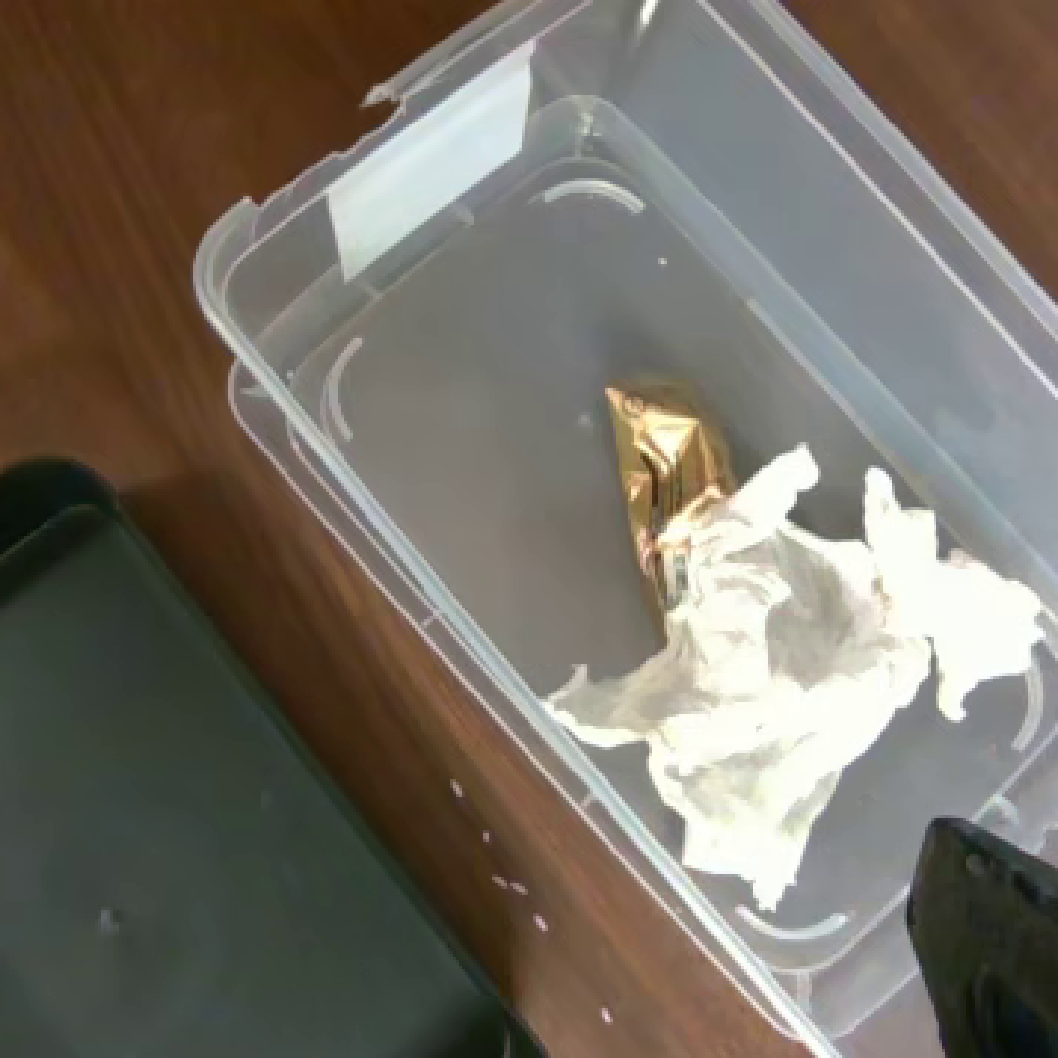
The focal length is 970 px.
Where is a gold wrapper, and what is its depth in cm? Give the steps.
Position in the image: (671, 446)
Edges: (629, 503), (734, 482)
Apparent size = √((734 − 629)² + (503 − 482)²) = 107 px
Real size ≈ 3.8 cm
Depth = focal length × real size ÷ apparent size = 970 × 3.8 ÷ 107 = 34.4 cm
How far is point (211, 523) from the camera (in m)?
0.351
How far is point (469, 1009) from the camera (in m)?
0.331
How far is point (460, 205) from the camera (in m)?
0.355
